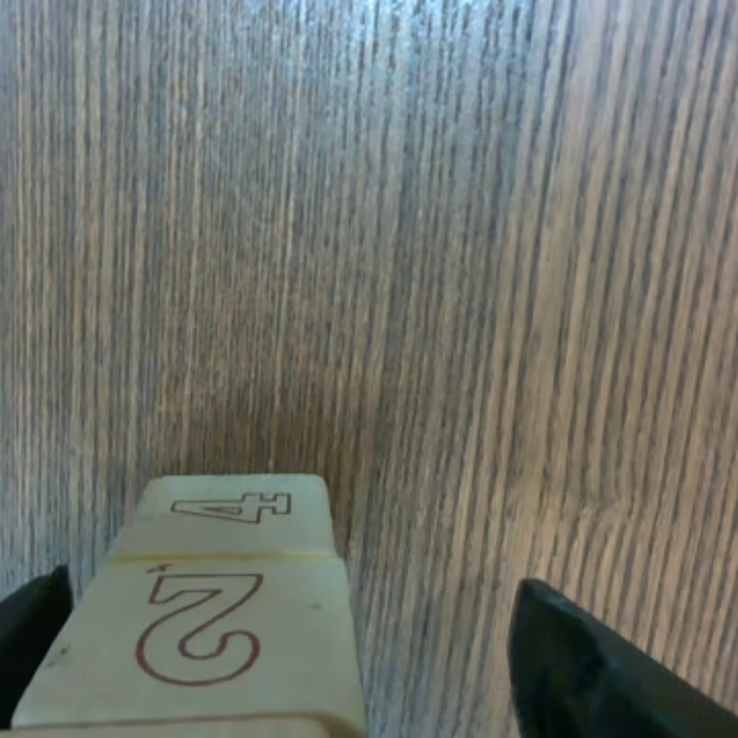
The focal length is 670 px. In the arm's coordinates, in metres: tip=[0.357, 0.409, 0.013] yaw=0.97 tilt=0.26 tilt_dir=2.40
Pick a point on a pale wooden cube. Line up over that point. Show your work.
Pale wooden cube: at (240, 515)
Spot straight below the gripper: (285, 545)
Error right in the image ≈ -0.007 m
Error up in the image ≈ 0.014 m
Image right, in the arm's axes = (cos(yaw), sin(yaw)) = (cos(0.97), sin(0.97)) = (0.565, 0.825)
Image up, in the arm's axes = (-sin(yaw), cos(yaw)) = (-0.825, 0.565)
Move = error right × image right + error up × image up = -0.007 × (0.565, 0.825) + 0.014 × (-0.825, 0.565) = (-0.016, 0.002) m
Goal = tip + move = (0.357, 0.409) + (-0.016, 0.002) = (0.341, 0.411) m
Distance to move = √((-0.016)² + 0.002²) = 0.016 m
Lined up before moving (within 0.02 m)? 0.016 < 0.02, so yes
